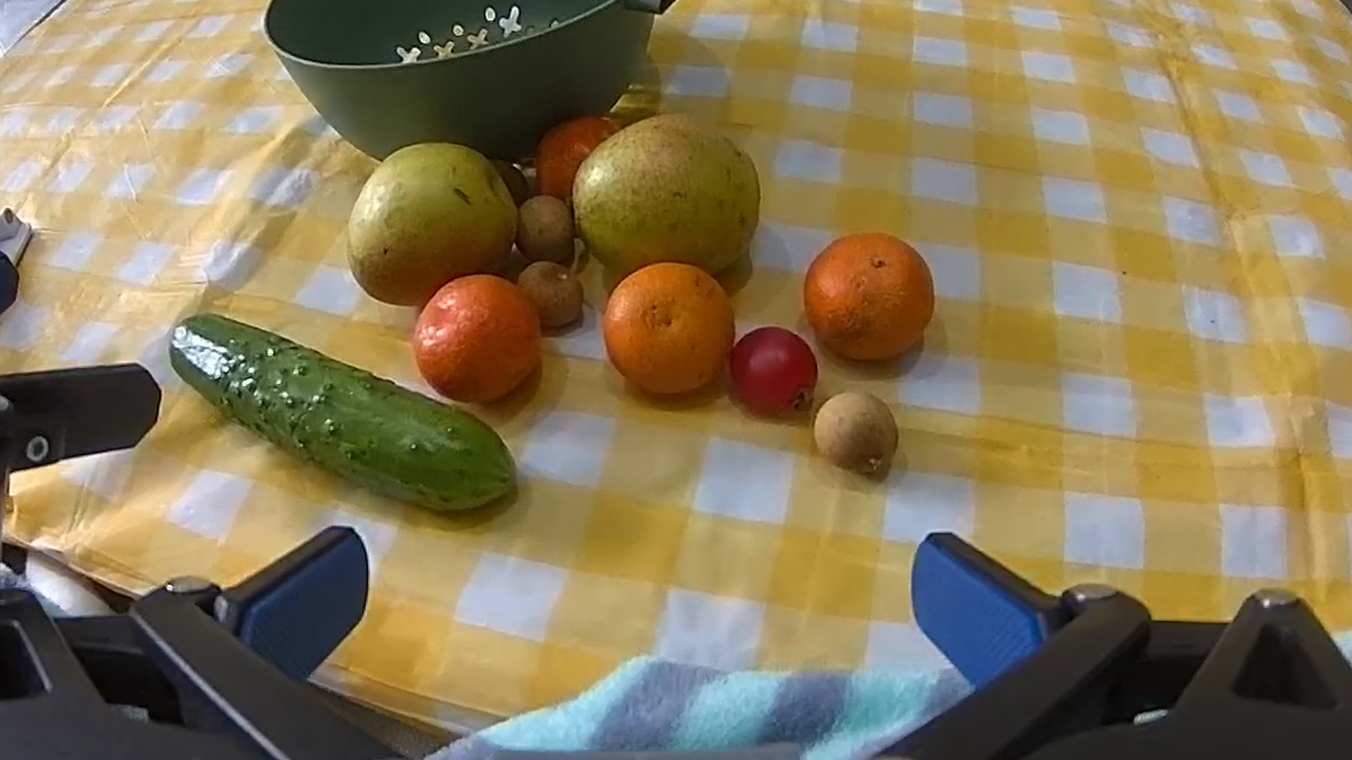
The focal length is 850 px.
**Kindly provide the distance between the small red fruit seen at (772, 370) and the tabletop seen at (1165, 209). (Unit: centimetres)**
The small red fruit and the tabletop are 22.1 cm apart.

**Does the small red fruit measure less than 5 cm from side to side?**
yep

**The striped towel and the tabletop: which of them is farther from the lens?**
When the striped towel and the tabletop are compared by camera distance, the farther is the tabletop.

